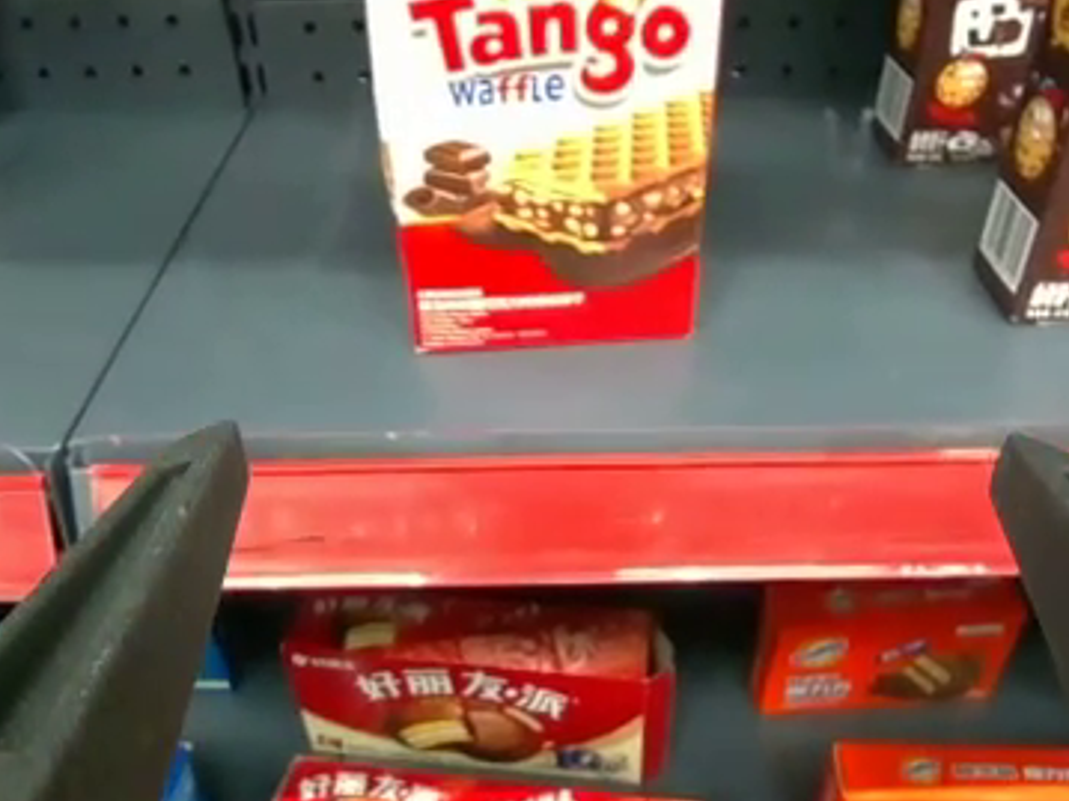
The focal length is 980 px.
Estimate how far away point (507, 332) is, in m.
0.35
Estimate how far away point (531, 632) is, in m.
0.63
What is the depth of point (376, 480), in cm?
31.0
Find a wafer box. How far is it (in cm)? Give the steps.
Pixel: (540, 147)
Opposite edges: (382, 153), (710, 153)
Apparent size = 710 - 382 = 328 px
Real size: about 10.5 cm
Depth = focal length * real size / apparent size = 980 * 10.5 / 328 = 31.4 cm
